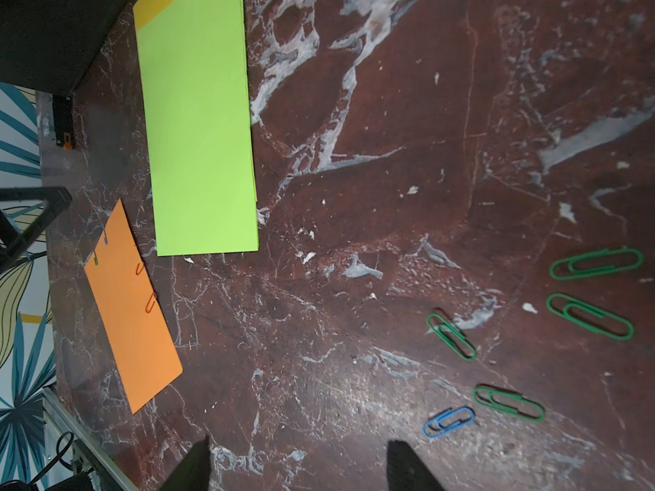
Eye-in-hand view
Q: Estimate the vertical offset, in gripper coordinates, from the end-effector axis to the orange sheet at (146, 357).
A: 164 millimetres down
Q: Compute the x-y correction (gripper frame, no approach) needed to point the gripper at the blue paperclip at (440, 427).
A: 76 millimetres to the right and 57 millimetres down
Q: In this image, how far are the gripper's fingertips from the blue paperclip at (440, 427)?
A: approx. 112 millimetres
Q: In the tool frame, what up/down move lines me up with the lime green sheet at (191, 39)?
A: 132 millimetres up
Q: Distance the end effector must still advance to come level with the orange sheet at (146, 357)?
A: approx. 236 millimetres
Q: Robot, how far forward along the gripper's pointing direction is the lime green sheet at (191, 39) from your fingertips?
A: approx. 267 millimetres
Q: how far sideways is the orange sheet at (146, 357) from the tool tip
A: 179 millimetres to the left
